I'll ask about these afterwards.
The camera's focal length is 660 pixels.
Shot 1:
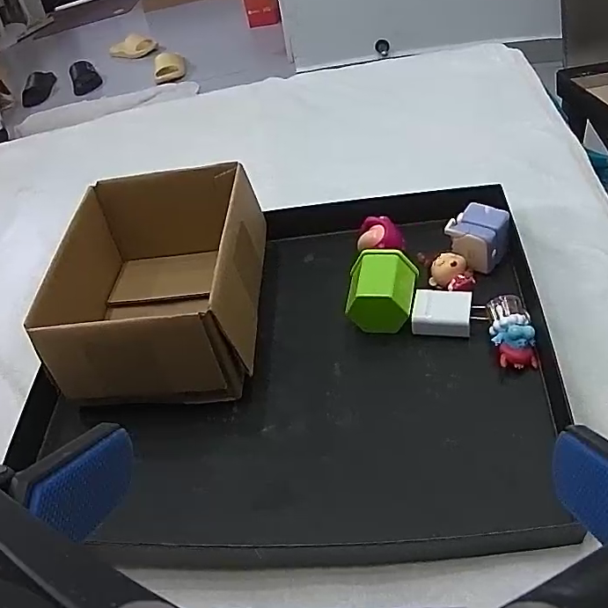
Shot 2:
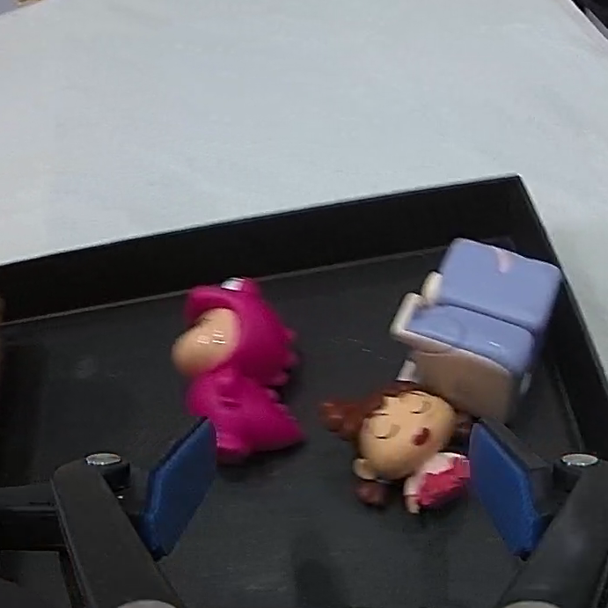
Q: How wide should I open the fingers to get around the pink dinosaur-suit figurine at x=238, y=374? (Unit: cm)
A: 3.8
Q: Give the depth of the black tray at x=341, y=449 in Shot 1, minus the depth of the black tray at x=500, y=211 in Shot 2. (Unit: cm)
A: 18.4
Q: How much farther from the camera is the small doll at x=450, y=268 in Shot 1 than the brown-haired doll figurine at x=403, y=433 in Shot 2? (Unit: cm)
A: 33.0
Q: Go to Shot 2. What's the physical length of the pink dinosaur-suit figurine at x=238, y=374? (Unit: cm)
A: 5.8
